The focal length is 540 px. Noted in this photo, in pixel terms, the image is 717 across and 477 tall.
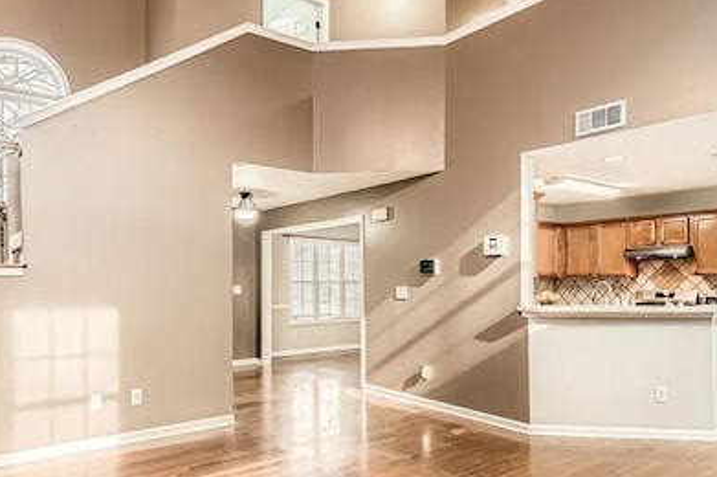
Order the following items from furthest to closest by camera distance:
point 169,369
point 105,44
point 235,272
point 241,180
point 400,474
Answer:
point 235,272, point 105,44, point 241,180, point 169,369, point 400,474

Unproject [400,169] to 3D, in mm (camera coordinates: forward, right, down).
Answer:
(5485, 427, -672)

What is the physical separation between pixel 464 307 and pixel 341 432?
165 centimetres

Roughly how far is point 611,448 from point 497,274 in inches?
66.8

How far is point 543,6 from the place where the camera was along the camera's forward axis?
464 cm

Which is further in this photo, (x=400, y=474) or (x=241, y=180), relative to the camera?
(x=241, y=180)

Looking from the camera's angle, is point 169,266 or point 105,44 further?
point 105,44

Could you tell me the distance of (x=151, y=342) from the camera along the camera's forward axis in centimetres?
447

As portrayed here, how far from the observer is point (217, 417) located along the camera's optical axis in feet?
15.5

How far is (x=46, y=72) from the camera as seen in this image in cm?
659

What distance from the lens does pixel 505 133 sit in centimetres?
489

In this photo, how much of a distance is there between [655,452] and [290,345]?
20.9 feet

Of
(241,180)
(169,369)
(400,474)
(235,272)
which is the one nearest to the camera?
(400,474)

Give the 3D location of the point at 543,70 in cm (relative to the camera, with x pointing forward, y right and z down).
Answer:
(461, 155, -138)

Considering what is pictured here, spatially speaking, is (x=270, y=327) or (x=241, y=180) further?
(x=270, y=327)

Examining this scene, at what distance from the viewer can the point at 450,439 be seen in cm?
438

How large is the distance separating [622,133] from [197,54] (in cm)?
354

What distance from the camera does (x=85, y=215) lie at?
13.9 ft

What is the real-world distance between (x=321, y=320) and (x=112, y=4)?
5.68 meters

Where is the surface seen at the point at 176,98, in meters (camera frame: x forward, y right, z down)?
(4.73, -1.53, -1.17)

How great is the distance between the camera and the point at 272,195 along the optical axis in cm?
699

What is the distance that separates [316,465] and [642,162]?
155 inches

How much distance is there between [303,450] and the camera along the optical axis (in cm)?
410
